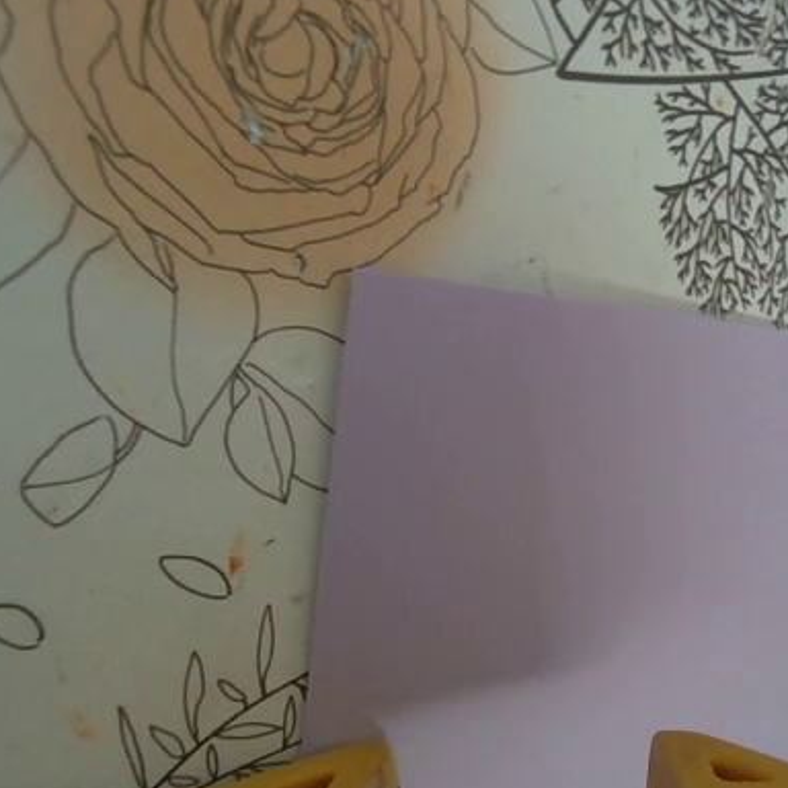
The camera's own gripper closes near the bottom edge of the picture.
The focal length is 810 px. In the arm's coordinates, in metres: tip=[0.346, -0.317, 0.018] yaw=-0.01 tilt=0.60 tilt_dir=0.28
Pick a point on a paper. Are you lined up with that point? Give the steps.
Paper: pixel (606, 516)
Where the gripper would land, going straight down: (483, 739)
Gap right in the picture ≈ 0.018 m
Gap up in the picture ≈ 0.026 m
Picture right, in the arm's axes = (cos(yaw), sin(yaw)) = (cos(-0.01), sin(-0.01)) = (1.000, -0.010)
Picture up, in the arm's axes = (-sin(yaw), cos(yaw)) = (0.010, 1.000)
Move = gap right * picture right + gap up * picture up = 0.018 * (1.000, -0.010) + 0.026 * (0.010, 1.000) = (0.018, 0.026) m
Target = tip + move = (0.346, -0.317) + (0.018, 0.026) = (0.364, -0.291) m
Distance to move = sqrt(0.018^2 + 0.026^2) = 0.032 m
Lined up (within 0.02 m)? 0.032 >= 0.02, so no
